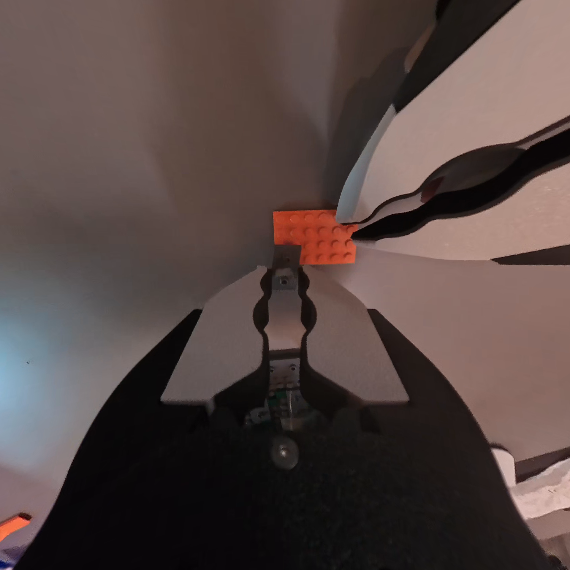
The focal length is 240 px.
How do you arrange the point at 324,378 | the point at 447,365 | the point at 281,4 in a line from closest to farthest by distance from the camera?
the point at 324,378
the point at 281,4
the point at 447,365

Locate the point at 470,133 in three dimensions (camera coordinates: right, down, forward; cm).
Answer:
(5.0, -4.1, 6.4)

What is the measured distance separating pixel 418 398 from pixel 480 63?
0.08 meters

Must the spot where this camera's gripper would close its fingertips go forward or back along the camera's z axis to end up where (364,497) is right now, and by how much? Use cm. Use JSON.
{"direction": "back", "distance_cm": 10.1}

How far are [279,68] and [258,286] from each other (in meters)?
0.10

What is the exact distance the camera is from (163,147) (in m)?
0.12

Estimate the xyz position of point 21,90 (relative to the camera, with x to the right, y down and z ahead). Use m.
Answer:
(-0.124, -0.091, 0.112)

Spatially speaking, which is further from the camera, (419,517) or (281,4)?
(281,4)

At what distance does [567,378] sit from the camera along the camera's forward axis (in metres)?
0.19

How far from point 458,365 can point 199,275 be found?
203mm

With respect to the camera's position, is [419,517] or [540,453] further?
[540,453]

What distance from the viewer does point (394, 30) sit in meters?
0.10

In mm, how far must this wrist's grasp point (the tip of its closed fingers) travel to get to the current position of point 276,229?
25

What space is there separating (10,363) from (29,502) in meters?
0.22

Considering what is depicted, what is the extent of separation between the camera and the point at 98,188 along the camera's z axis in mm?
131

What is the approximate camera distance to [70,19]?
0.335ft

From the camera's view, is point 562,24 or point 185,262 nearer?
point 562,24

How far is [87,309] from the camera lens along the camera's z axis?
6.44 inches

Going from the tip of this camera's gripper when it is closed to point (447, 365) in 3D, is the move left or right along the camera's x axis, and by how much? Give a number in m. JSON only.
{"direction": "right", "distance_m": 0.126}

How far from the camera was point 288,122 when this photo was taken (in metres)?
0.12

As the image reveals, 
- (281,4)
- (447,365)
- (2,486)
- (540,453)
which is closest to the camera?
(281,4)

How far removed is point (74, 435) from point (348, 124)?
1.083 ft

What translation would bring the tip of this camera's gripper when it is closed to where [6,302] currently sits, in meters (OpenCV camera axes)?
(-0.188, 0.021, 0.017)

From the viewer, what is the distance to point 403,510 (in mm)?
42

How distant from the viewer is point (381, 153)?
79 millimetres

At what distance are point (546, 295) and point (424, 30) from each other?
17.2cm

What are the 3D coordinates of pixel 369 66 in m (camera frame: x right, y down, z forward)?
(0.038, -0.099, 0.109)
